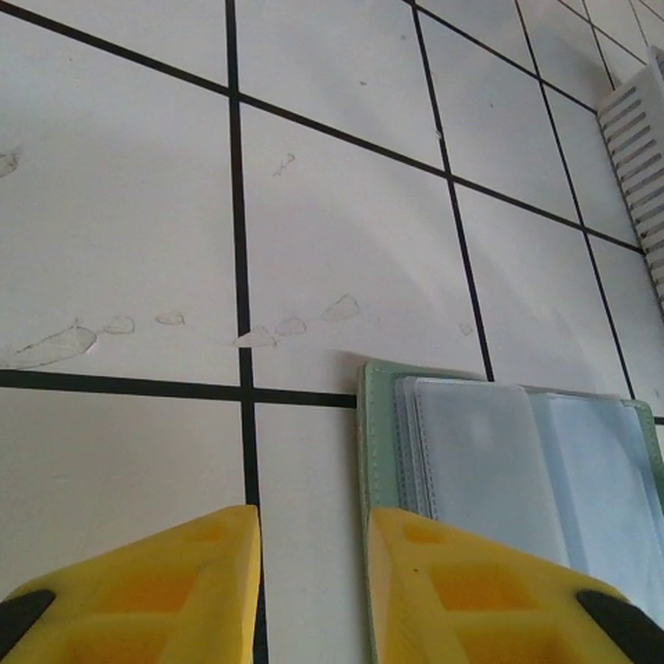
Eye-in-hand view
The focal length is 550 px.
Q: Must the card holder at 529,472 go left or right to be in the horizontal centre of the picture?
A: left
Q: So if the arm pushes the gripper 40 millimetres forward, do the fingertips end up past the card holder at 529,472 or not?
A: no
